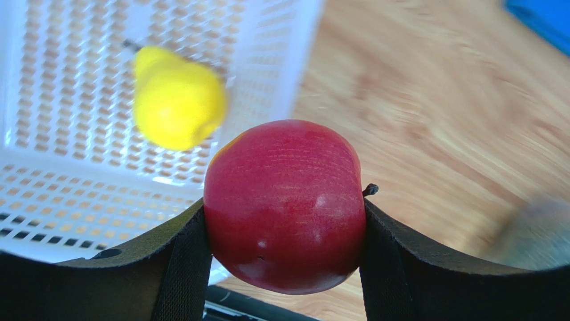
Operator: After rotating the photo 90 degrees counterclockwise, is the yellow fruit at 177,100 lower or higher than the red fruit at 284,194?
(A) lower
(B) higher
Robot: (A)
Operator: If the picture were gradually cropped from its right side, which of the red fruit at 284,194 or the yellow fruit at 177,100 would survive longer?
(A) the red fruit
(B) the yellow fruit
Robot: (B)
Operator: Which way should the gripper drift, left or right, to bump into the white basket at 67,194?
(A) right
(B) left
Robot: (B)
